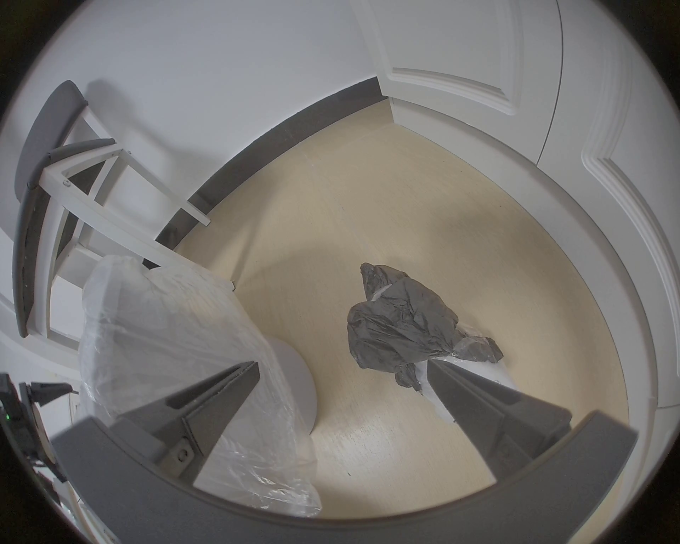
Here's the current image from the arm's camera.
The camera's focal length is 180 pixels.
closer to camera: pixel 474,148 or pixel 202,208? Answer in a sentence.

Pixel 474,148 is closer.

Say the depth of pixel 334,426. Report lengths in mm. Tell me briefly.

Estimated at 198 millimeters.

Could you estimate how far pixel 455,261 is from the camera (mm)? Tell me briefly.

230 millimeters, roughly.

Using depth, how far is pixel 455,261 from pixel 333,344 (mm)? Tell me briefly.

Just about 207 millimeters.

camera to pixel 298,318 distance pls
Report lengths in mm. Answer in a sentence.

The camera is 285 millimeters from pixel 298,318.

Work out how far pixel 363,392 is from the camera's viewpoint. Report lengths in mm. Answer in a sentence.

Its depth is about 207 millimeters.

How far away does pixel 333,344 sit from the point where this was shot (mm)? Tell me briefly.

Roughly 248 millimeters from the viewpoint.

